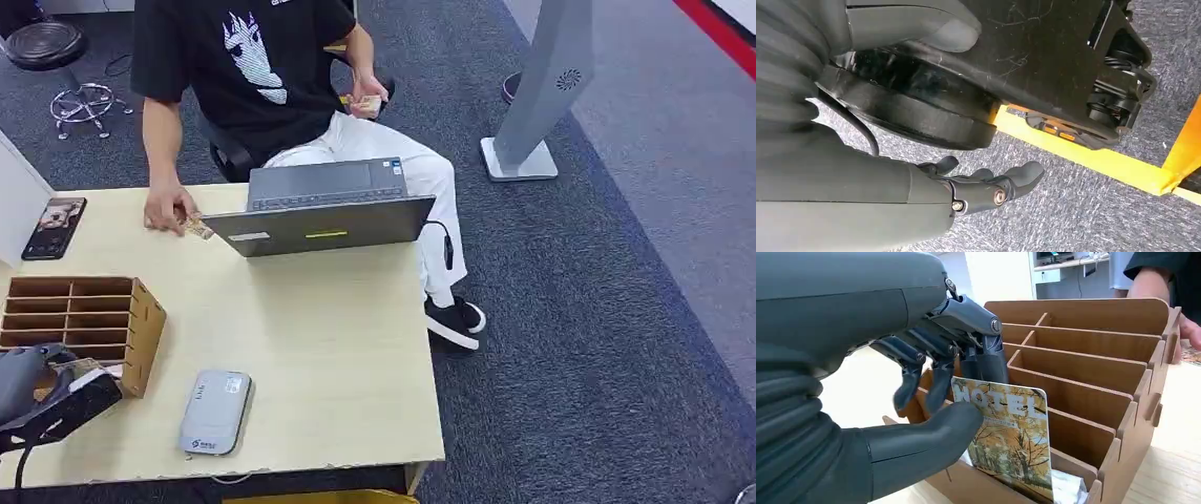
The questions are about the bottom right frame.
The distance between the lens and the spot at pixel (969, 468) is 5.8 inches.
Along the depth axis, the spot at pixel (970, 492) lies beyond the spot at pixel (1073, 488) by 1.8 inches.
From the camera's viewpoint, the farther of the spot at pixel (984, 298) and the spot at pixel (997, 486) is the spot at pixel (984, 298).
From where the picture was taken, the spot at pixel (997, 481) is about 5.4 inches away.
